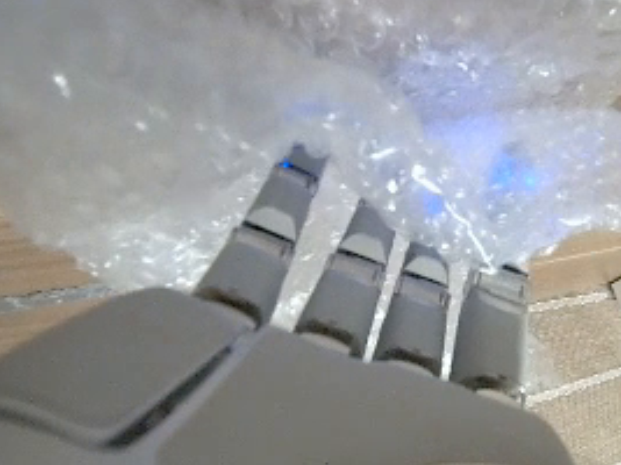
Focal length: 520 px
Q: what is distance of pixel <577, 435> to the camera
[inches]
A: Approximately 23.9 inches
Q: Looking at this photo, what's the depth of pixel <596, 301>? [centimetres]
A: Approximately 69.5 centimetres
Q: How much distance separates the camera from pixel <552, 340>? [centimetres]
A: Approximately 65.3 centimetres
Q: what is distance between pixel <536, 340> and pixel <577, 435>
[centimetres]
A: Approximately 12.6 centimetres
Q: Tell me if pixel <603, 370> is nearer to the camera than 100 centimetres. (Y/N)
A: Y
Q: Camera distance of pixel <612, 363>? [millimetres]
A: Approximately 663 millimetres
